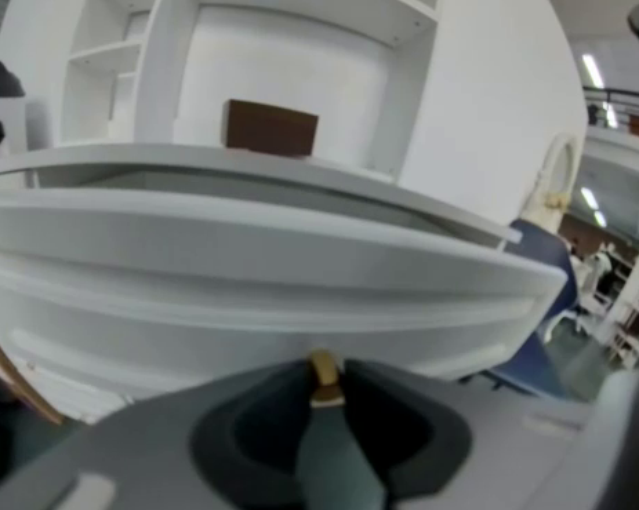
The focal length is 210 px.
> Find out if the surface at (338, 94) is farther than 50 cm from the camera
Yes
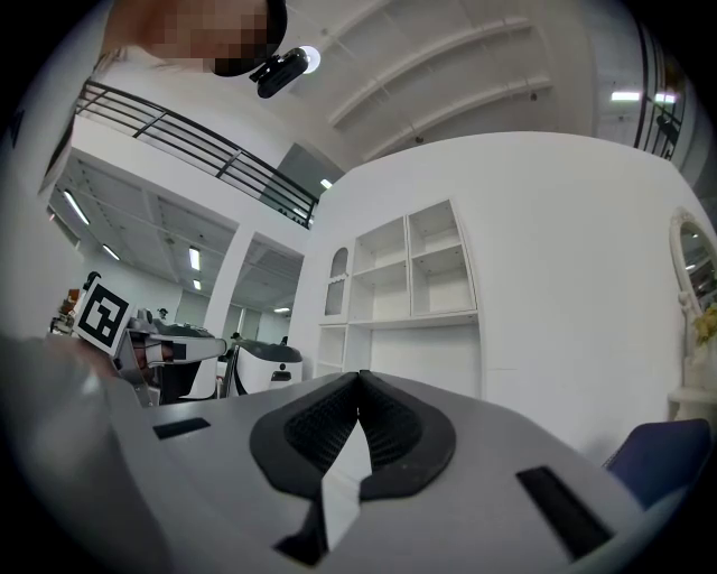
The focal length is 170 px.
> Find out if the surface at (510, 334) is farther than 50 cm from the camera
Yes
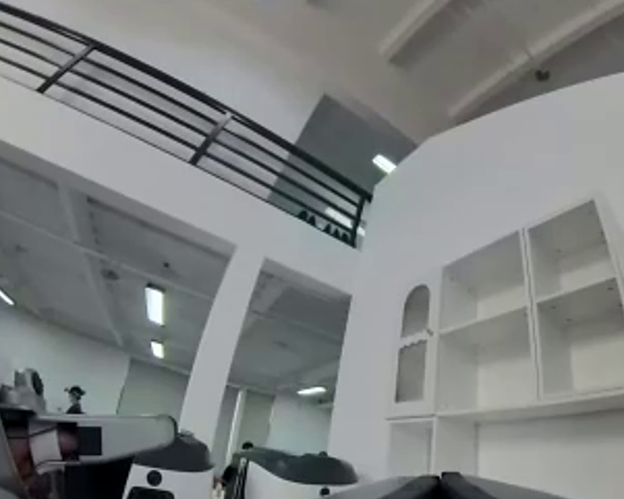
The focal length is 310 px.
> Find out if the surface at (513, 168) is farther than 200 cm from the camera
No
